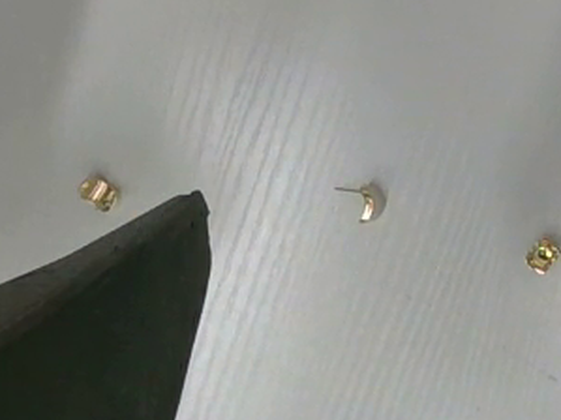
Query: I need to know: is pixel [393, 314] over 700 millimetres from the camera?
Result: No
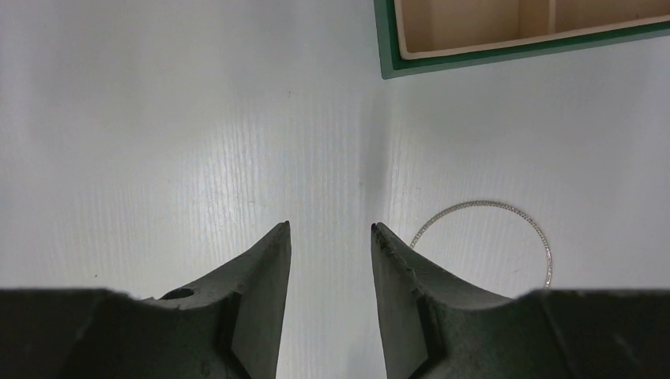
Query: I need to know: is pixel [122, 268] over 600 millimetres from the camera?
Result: No
